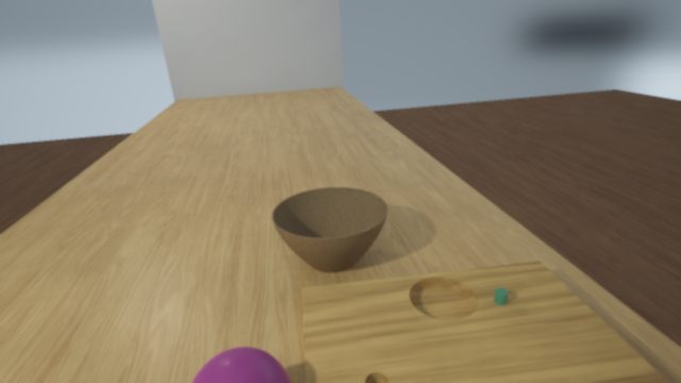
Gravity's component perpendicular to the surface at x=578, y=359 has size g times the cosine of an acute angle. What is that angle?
0°
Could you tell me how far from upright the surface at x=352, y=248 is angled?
25°
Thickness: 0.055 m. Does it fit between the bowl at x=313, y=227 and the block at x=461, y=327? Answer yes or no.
No
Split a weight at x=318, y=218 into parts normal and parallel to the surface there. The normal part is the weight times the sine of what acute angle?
31°
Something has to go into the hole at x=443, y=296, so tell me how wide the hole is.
0.050 m
